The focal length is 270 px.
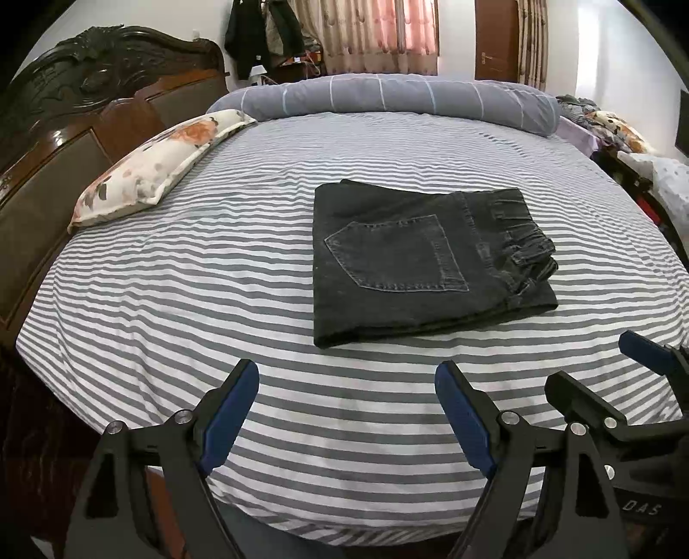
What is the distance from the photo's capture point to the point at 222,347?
23.0cm

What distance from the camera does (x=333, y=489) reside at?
0.161 m

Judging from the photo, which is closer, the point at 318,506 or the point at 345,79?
the point at 318,506

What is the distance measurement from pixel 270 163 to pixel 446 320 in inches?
18.81

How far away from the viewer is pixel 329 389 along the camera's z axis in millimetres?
201

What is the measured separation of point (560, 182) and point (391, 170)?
441mm

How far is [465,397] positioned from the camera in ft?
0.270

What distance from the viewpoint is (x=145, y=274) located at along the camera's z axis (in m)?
0.304

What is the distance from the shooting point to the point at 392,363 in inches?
8.39

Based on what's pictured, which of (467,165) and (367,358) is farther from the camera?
(467,165)

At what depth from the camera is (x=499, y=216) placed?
279mm

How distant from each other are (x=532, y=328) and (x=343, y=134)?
2.046 ft

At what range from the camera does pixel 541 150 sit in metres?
0.613

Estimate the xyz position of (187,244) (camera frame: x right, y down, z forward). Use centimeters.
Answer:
(-23.6, -6.8, 33.6)

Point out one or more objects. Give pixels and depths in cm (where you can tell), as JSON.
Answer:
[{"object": "floral pillow", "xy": [159, 165], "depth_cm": 42.1}, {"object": "back pocket", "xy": [398, 253], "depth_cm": 28.0}, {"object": "dark carved headboard", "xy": [86, 116]}, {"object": "long grey bolster", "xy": [396, 96], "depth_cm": 78.4}, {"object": "pants", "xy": [426, 258], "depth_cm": 27.2}, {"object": "gathered waistband", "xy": [523, 240], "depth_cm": 24.8}]

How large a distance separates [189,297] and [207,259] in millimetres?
65

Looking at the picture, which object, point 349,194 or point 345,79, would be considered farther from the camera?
point 345,79

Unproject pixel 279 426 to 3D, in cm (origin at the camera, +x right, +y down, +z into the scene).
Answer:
(-5.3, 10.8, 18.4)
